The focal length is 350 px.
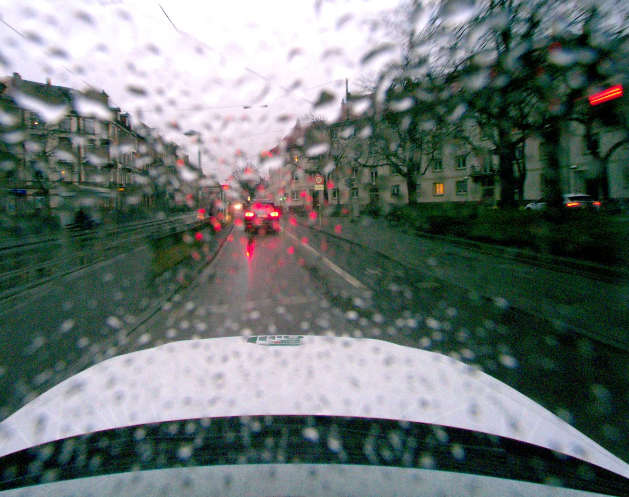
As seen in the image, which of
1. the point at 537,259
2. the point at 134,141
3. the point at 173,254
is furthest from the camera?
the point at 134,141

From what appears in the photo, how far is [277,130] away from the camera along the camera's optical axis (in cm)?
2134

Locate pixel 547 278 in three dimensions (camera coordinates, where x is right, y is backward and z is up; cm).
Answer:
(437, -740, -51)

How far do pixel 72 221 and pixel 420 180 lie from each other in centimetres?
4064

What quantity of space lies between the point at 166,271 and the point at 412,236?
970 centimetres

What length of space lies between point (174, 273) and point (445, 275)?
5.67 meters

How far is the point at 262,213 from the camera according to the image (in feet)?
56.0

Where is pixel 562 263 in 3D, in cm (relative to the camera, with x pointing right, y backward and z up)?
(512, -814, -25)

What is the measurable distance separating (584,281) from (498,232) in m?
4.43

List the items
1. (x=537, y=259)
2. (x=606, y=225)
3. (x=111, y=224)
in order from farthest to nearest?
1. (x=111, y=224)
2. (x=606, y=225)
3. (x=537, y=259)

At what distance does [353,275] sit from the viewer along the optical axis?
312 inches

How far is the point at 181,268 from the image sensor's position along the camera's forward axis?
7.47m

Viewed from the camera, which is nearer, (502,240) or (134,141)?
(502,240)

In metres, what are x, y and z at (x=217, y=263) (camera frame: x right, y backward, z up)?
(-2.56, -8.84, -0.38)

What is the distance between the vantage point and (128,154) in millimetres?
58276

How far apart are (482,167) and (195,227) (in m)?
39.9

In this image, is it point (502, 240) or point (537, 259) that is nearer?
point (537, 259)

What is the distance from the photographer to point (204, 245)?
11.6 metres

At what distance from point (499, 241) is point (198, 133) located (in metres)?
9.94

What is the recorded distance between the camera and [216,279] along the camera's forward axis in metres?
7.19

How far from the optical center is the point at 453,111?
11.0 meters

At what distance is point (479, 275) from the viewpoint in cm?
773

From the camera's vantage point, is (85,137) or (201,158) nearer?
(201,158)
